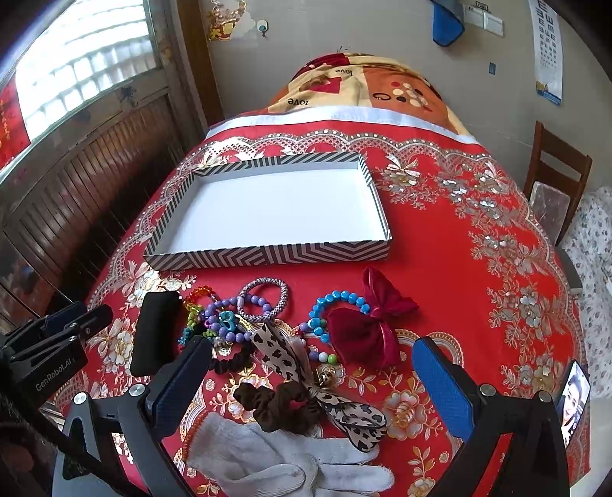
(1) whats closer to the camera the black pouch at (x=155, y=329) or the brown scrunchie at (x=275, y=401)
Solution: The brown scrunchie, by the look of it.
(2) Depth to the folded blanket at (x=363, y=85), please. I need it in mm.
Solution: The depth is 549 millimeters.
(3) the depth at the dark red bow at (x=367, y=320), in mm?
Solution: Roughly 201 millimeters.
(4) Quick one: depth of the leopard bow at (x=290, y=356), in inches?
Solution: The camera is 7.2 inches from the leopard bow at (x=290, y=356).
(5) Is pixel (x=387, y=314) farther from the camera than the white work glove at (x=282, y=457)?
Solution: Yes.
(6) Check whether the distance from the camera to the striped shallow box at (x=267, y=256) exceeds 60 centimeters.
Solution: No.
